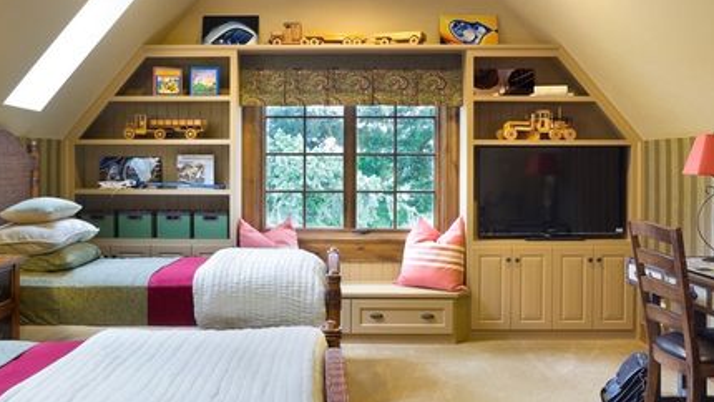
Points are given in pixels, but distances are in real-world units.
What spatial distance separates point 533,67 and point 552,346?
211 cm

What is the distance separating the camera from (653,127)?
187 inches

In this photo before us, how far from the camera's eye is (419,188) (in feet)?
17.8

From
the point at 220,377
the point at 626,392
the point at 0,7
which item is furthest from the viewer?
the point at 626,392

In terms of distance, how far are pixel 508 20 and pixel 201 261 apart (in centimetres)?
302

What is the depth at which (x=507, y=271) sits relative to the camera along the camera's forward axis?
5.03 metres

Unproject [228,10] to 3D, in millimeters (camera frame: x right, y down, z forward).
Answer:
(-1014, -1494, 5068)

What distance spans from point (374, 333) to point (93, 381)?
3201 mm

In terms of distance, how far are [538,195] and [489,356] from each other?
4.12 feet

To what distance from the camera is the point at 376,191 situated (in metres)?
5.42

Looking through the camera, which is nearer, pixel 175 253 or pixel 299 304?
pixel 299 304

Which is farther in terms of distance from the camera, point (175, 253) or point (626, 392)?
point (175, 253)

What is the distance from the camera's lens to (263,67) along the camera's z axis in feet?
16.8

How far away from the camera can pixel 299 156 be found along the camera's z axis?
536cm

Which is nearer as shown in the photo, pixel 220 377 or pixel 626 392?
pixel 220 377

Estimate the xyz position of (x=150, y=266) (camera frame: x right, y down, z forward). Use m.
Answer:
(-1.17, 0.37, 3.72)

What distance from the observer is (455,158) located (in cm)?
531

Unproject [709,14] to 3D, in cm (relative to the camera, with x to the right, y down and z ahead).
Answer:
(165, -88, 318)

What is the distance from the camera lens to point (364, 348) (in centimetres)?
474

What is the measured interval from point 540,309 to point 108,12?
369cm

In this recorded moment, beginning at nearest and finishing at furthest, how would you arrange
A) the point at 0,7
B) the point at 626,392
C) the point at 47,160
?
1. the point at 0,7
2. the point at 626,392
3. the point at 47,160

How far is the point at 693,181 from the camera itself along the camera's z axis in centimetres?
439

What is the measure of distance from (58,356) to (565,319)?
153 inches
